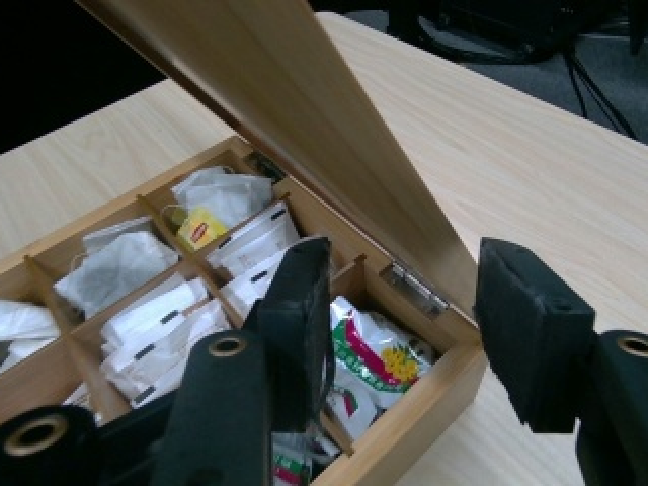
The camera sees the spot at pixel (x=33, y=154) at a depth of 0.47 m.
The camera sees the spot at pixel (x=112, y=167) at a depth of 0.44 m.
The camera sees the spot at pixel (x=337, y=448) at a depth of 0.18 m.
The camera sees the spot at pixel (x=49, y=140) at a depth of 0.49 m.
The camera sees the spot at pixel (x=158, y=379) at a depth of 0.22 m.
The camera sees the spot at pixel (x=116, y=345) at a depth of 0.24 m.
